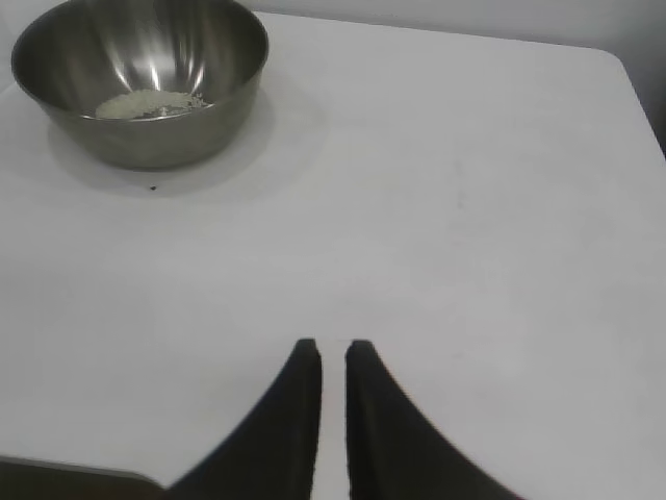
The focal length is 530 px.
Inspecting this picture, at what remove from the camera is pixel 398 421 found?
8.6 centimetres

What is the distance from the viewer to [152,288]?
0.397 m

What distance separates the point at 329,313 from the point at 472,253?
131 mm

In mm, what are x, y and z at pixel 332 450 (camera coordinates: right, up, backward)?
(-2, -129, -327)

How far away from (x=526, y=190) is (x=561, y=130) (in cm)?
10.7

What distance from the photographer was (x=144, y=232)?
0.431 meters

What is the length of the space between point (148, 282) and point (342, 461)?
192 millimetres

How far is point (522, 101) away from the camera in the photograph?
22.79 inches

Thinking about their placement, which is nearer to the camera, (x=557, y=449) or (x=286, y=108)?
(x=557, y=449)

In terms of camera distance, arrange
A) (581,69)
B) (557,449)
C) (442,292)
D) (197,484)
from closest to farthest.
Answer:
(197,484) → (557,449) → (442,292) → (581,69)

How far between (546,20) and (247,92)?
0.442m

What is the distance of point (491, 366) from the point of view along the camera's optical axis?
370 millimetres

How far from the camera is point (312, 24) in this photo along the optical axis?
0.669 metres

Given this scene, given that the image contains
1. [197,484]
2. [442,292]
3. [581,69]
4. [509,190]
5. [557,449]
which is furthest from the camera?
[581,69]

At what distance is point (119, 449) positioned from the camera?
0.321 metres

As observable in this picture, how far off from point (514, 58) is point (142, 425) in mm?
557

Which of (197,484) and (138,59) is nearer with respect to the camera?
(197,484)

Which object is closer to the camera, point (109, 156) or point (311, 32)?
point (109, 156)

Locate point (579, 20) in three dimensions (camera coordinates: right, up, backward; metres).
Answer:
(0.305, 0.274, -0.677)

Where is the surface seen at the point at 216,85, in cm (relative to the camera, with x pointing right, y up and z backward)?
(-12.2, 15.5, -54.6)

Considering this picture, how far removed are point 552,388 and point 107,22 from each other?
1.682ft

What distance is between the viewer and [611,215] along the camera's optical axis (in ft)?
1.547

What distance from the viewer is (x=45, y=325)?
372 mm
